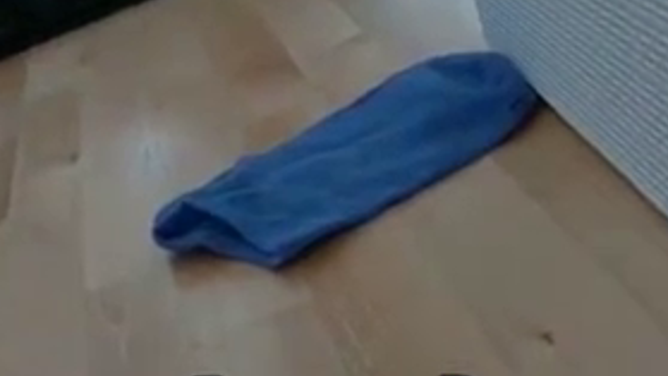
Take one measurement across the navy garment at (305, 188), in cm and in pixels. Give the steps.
Actual size ≈ 16.7 cm
Endpoints: (185, 253), (518, 73)
Size in the image = sqrt((518 - 185)^2 + (253 - 73)^2) = 379 px
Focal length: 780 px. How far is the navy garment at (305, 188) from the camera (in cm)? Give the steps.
Depth = focal length * actual size / size in the image = 780 * 16.7 / 379 = 34.4 cm
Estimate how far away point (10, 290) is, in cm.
35.9
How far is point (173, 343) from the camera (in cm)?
29.1
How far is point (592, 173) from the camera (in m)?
0.288
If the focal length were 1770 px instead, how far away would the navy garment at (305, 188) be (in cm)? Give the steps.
Depth = focal length * actual size / size in the image = 1770 * 16.7 / 379 = 78.0 cm
